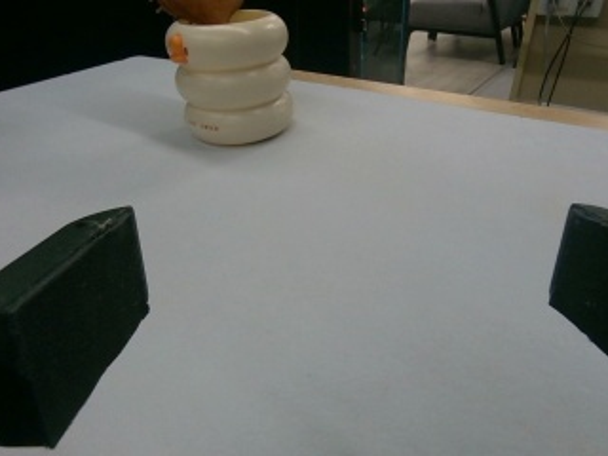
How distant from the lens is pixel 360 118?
0.416m

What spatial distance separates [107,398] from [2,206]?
0.713ft

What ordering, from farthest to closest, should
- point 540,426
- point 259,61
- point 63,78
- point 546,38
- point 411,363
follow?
point 546,38
point 63,78
point 259,61
point 411,363
point 540,426

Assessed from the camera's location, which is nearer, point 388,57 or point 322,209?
point 322,209

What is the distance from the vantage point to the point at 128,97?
51.5 centimetres

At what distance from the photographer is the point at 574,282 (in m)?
0.083

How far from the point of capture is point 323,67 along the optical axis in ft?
5.399

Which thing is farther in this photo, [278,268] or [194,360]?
[278,268]

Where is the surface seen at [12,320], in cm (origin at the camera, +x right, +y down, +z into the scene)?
(-3.8, 1.2, 5.5)

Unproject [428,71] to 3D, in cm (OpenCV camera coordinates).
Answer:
(94.7, -119.2, 309.9)

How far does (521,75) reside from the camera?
1398 mm

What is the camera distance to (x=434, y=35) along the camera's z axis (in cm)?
414.5

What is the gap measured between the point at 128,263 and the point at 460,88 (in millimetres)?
2994

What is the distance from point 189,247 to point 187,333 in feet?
0.230

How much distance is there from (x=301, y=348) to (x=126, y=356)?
0.081m

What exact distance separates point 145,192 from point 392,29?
186.5 cm

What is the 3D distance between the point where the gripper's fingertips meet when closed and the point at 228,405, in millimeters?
97

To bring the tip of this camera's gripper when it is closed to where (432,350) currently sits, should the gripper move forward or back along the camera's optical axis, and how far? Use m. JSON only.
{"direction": "forward", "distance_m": 0.070}

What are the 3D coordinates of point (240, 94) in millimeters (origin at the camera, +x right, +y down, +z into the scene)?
(-53, -111, 345)

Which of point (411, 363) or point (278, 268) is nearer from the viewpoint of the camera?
point (411, 363)

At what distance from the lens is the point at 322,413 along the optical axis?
163 millimetres

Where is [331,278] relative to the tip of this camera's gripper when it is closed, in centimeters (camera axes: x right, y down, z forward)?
(0.2, 2.1, 11.4)

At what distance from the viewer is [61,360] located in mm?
65

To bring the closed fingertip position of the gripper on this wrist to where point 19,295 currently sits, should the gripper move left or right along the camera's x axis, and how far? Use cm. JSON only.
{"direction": "left", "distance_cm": 5.2}

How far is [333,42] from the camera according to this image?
5.208ft

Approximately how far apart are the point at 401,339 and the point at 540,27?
59.12 inches

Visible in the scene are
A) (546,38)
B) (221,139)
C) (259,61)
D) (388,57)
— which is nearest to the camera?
(259,61)
